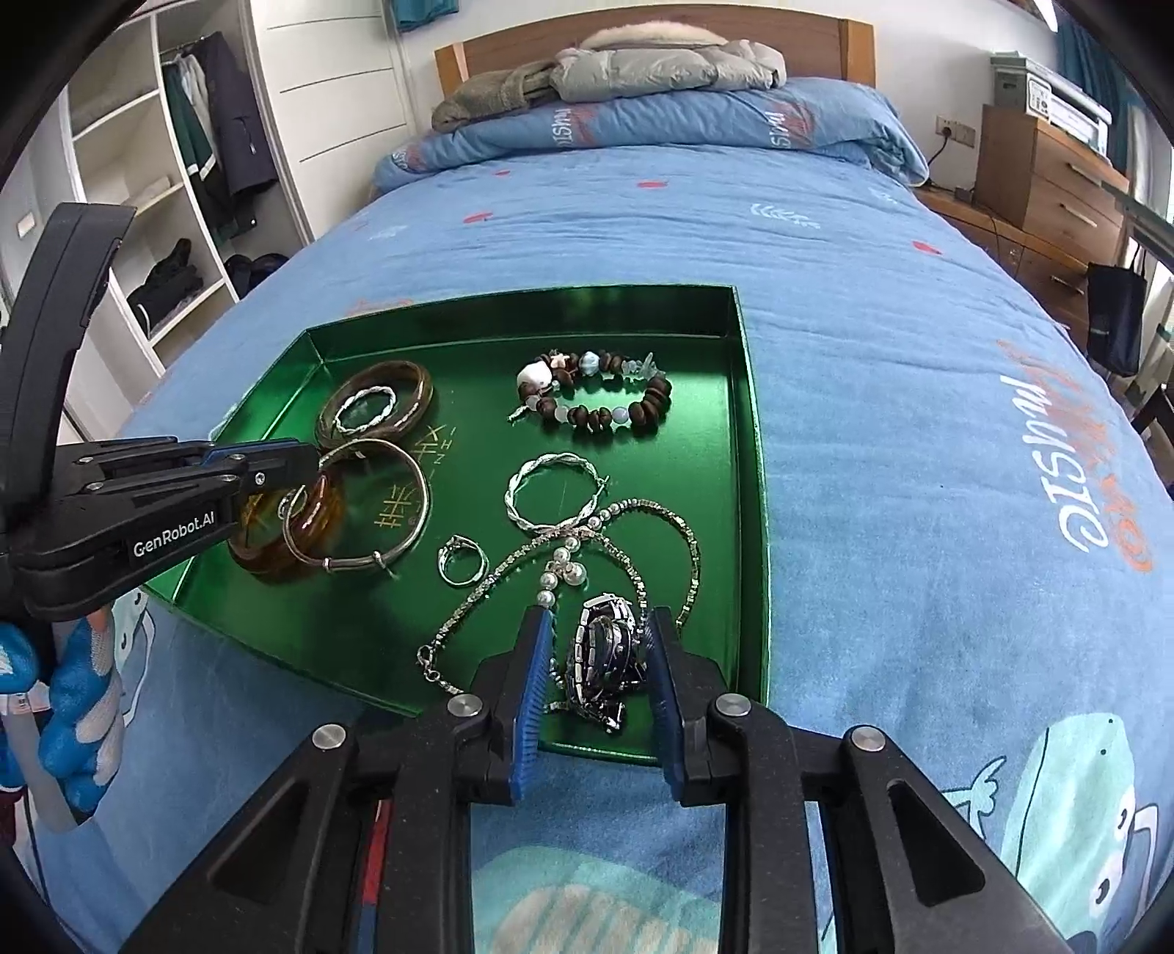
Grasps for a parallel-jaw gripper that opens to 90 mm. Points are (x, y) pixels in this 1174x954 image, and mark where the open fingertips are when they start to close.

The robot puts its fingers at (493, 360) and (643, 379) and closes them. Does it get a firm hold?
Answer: No

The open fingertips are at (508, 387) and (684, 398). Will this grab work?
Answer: Yes

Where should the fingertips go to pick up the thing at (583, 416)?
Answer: [[583, 448], [602, 349]]

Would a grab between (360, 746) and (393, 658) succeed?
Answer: Yes

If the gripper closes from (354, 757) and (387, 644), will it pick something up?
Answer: Yes

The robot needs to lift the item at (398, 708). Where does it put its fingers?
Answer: [[360, 733], [381, 666]]

